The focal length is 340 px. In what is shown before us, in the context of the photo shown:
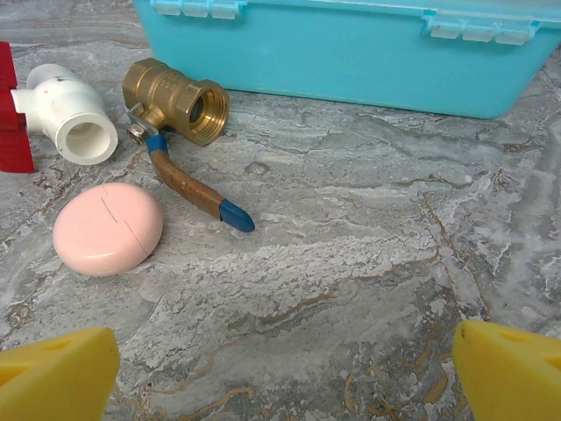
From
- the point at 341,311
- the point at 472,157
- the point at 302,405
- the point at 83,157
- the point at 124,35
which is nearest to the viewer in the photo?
the point at 302,405

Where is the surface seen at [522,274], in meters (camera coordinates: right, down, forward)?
(0.116, 0.031, 0.163)

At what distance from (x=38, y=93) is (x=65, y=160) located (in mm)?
41

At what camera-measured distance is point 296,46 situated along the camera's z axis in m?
0.206

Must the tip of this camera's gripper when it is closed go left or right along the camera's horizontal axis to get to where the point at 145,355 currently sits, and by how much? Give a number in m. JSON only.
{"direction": "left", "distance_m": 0.058}

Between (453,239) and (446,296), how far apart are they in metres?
0.033

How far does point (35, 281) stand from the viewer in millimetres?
162

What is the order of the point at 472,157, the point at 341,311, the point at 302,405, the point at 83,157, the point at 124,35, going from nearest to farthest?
the point at 302,405, the point at 341,311, the point at 83,157, the point at 472,157, the point at 124,35

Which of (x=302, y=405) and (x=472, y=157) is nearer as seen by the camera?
(x=302, y=405)

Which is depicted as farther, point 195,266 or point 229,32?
point 229,32

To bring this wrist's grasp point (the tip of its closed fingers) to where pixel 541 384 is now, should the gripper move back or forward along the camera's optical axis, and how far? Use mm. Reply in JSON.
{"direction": "back", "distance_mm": 30}

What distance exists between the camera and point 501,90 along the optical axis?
0.676 feet

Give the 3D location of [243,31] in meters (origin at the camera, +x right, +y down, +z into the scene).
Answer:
(-0.023, -0.107, 0.202)

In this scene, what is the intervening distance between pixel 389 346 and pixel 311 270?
0.047 m

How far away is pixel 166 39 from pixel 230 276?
0.159m

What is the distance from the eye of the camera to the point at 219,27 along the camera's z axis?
0.202m

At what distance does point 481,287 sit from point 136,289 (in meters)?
0.162

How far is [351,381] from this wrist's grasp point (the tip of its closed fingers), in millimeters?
60

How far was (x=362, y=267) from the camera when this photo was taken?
0.165 m

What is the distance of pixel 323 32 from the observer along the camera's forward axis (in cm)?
19.6

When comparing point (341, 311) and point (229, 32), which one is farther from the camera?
point (229, 32)

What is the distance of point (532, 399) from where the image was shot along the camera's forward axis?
6.6 cm

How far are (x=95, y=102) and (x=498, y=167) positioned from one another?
0.786 feet

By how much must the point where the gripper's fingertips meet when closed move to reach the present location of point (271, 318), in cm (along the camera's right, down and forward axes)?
(-0.6, 1.2, 5.8)

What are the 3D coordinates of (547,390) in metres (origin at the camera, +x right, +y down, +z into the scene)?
(0.049, 0.033, 0.062)

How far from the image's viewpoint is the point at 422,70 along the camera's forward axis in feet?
0.674

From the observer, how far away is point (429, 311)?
0.152 m
